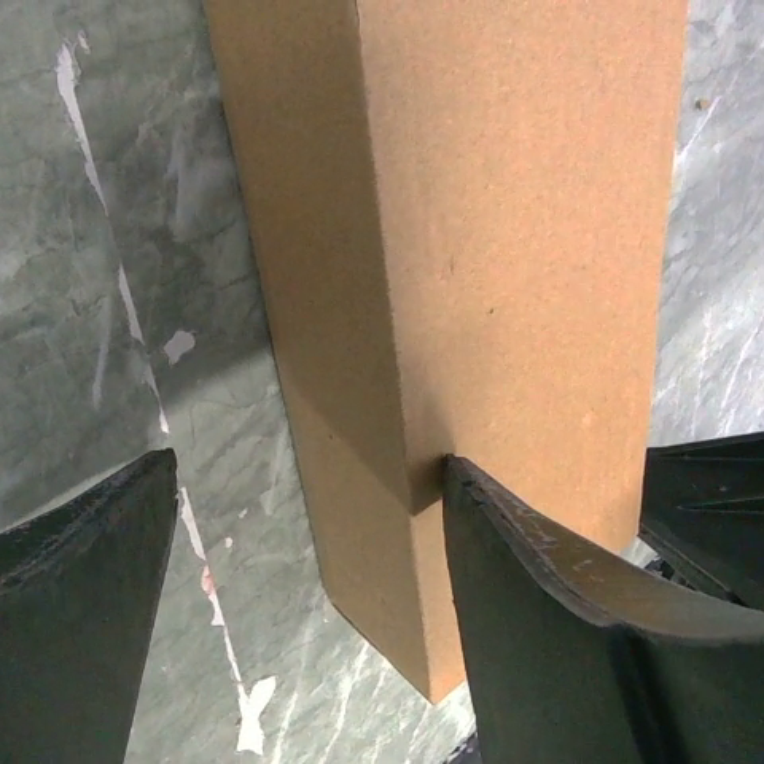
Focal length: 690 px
[request] Would moving the gripper 1 cm in its pointing direction leave it still before the cardboard seen at [452, 128]? Answer yes or no.
[reply] yes
[request] Determine the left-right offset of the cardboard seen at [452, 128] from the fingertips. In cm, please.
[reply] Should be 2.6 cm right.
